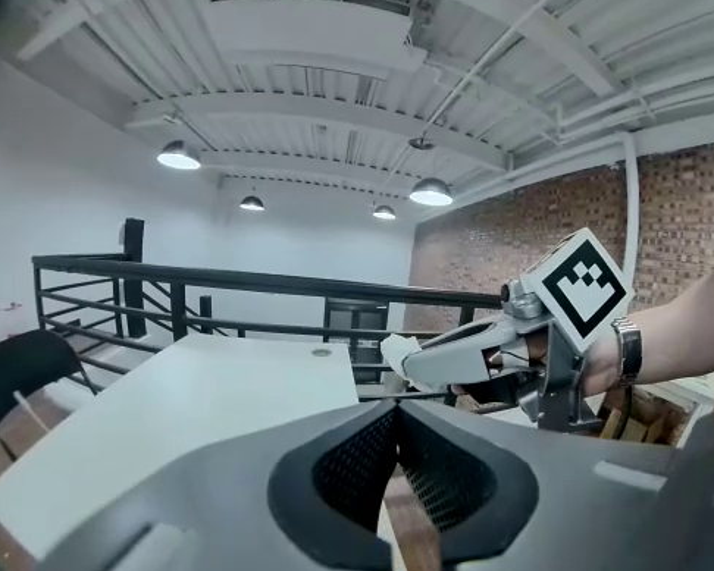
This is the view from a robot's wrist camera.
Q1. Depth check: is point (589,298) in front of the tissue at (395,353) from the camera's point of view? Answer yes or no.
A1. Yes.

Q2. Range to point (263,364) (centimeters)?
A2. Roughly 63.5 centimeters.

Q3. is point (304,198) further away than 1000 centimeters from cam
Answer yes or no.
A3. No.

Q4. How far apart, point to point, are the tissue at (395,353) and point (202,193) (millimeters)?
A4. Roughly 6097 millimeters.

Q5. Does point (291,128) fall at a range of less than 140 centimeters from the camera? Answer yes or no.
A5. No.

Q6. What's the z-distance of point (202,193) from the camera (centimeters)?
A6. Roughly 458.2 centimeters.

